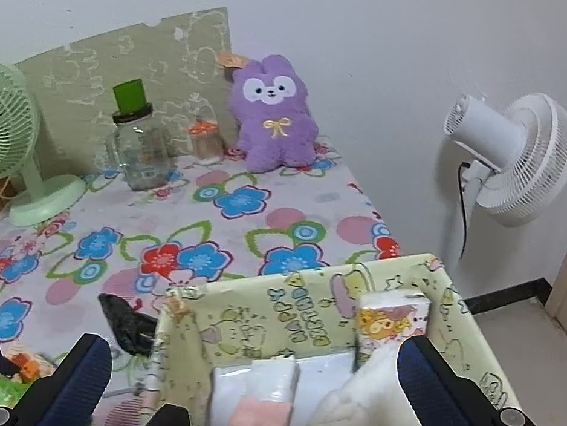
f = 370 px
**Question:** How wide is the purple plush at pixel (268, 98), so I know how far to open the claw?
**Answer:** Approximately 122 millimetres.

**Question:** What depth does the camera see the purple plush at pixel (268, 98) at?
**Answer:** Approximately 596 millimetres.

**Question:** Tell me the distance from the viewpoint to the white fan at pixel (523, 149).
**Answer:** Approximately 557 millimetres.

**Question:** Where along the depth axis is the small colourful tissue pack at pixel (388, 316), counting from the camera?
**Answer:** Approximately 234 millimetres.

**Question:** Estimate, in the real 3D scene, the distance from the purple plush at pixel (268, 98) to the small colourful tissue pack at pixel (388, 316).
**Answer:** Approximately 466 millimetres.

